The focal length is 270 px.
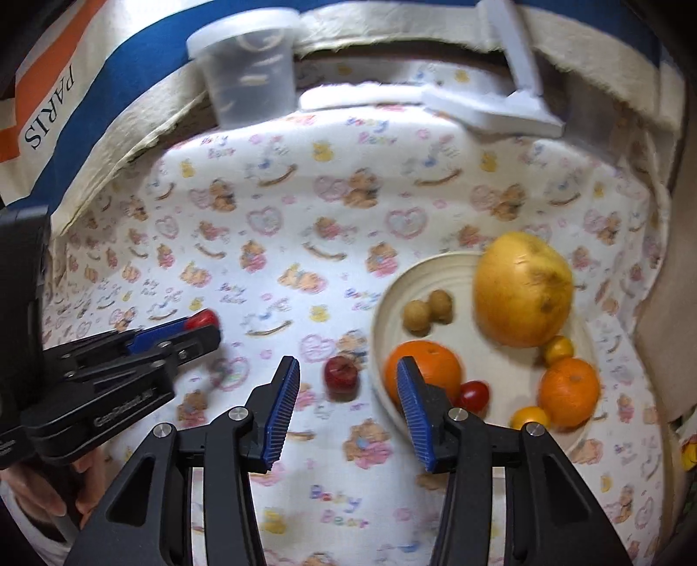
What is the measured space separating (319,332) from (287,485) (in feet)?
0.40

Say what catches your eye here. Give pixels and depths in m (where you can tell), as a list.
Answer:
- cherry tomato (472,393): 0.144 m
- yellow pomelo (523,289): 0.146 m
- clear plastic cup (246,70)
- cream plate (380,314): 0.195 m

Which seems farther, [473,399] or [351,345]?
[351,345]

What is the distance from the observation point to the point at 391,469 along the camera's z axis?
138 mm

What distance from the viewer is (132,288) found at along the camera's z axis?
26.7 cm

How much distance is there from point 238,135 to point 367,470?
0.27 metres

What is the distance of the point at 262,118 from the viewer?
0.18 m

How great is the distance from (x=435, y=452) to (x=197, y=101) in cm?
31.3

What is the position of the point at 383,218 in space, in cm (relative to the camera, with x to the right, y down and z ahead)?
(3.1, -6.5, 22.6)

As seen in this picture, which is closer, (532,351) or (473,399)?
(473,399)

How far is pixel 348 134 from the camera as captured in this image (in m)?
0.17

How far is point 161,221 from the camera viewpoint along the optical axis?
24.7cm

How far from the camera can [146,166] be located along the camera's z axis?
195 millimetres

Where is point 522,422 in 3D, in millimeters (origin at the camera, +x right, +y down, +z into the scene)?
(108, 80, 126)

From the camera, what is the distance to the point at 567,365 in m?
0.13

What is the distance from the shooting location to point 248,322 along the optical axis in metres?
0.22

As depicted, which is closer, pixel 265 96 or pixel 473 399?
pixel 473 399

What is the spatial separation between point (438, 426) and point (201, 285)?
27.2cm
